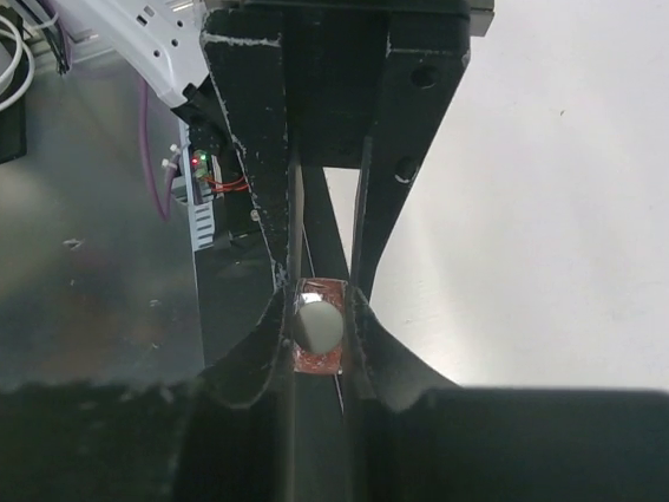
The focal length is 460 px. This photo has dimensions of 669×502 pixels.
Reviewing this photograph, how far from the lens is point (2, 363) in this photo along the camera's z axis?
505mm

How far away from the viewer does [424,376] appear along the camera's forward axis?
8.1 cm

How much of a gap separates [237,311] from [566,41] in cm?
48.8

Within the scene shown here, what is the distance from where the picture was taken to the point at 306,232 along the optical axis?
506 millimetres

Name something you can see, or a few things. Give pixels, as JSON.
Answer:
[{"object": "cap", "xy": [317, 328]}]

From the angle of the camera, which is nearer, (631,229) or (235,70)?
(235,70)

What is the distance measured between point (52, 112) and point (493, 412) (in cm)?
75.2

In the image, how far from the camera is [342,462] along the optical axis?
16.27 inches

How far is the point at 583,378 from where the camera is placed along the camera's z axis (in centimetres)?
41.1

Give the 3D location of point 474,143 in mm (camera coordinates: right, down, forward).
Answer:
(155, -119, 510)

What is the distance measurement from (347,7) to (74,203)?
556mm

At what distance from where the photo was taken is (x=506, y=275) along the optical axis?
1.488 feet

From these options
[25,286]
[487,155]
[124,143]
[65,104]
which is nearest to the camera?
[487,155]

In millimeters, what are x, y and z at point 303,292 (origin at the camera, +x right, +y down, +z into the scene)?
(-10, 13, 143)

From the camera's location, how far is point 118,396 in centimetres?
3.4

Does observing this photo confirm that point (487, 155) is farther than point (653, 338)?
Yes

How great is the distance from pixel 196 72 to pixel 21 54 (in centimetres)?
39.2

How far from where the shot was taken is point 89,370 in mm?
484
